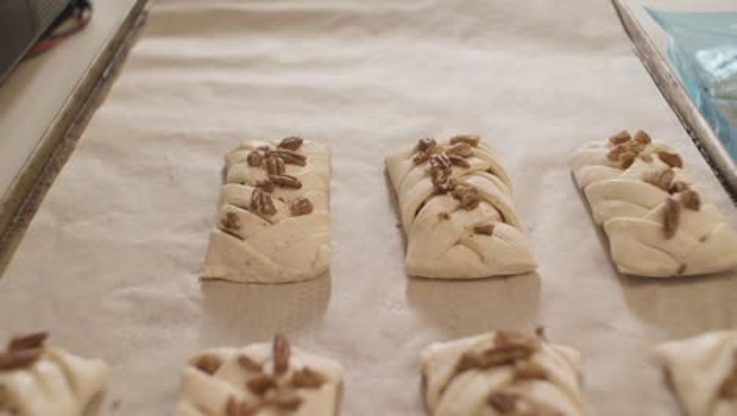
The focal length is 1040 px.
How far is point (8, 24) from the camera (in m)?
0.72
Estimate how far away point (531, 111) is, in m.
0.74
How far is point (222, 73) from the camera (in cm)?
80.0
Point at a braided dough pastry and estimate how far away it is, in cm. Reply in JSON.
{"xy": [457, 211], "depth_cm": 62.1}
